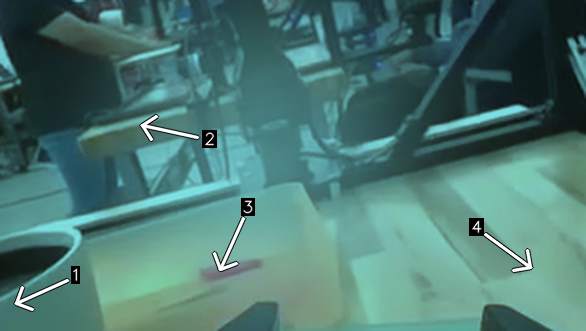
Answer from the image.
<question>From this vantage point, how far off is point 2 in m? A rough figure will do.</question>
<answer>1.74 m.</answer>
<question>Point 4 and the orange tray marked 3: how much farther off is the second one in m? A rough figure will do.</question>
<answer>0.14 m.</answer>
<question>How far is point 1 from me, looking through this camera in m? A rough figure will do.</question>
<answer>0.30 m.</answer>
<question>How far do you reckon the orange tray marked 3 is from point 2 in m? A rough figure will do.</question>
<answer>1.21 m.</answer>
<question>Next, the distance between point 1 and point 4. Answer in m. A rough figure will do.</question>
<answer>0.36 m.</answer>
